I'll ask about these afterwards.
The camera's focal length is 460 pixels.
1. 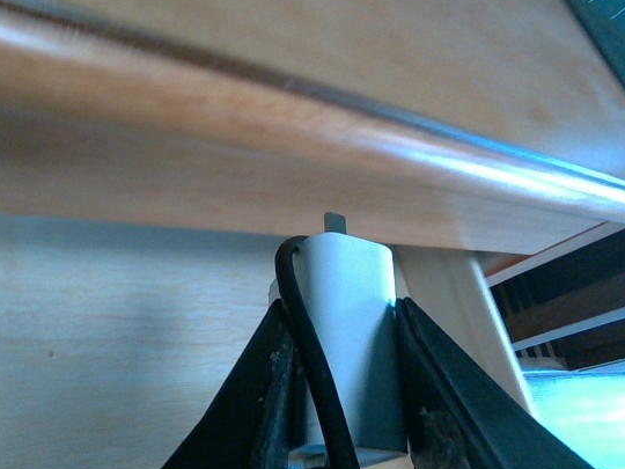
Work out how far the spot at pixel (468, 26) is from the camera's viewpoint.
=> 21.5 centimeters
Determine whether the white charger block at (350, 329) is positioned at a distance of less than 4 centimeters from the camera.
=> No
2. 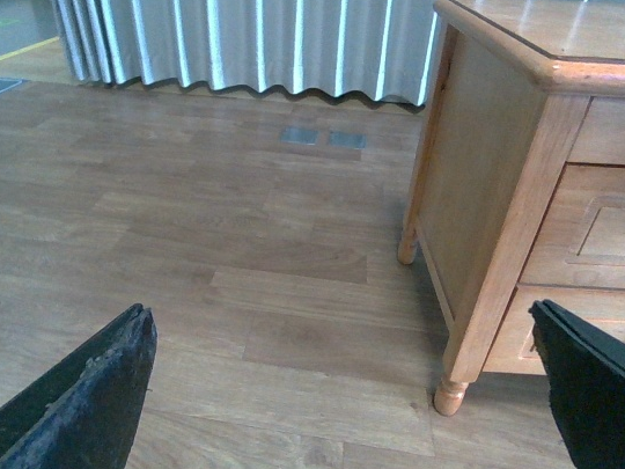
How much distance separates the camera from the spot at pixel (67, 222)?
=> 105.5 centimeters
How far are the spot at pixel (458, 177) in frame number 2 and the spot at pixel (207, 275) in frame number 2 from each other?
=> 52.7 centimeters
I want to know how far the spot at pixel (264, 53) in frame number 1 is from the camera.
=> 11.0 centimeters
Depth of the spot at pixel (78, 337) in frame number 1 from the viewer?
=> 24.0 centimeters
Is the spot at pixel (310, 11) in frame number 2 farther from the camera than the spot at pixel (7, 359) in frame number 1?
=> Yes
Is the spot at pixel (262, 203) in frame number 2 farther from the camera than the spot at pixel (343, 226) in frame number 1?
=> Yes
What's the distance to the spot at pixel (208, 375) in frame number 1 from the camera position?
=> 27.4 centimeters
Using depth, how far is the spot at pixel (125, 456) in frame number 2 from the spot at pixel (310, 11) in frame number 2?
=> 184.7 centimeters
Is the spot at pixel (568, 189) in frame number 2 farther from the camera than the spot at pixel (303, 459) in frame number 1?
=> Yes
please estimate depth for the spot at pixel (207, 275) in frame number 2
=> 93.2 centimeters
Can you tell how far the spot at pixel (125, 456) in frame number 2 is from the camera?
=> 8.6 centimeters
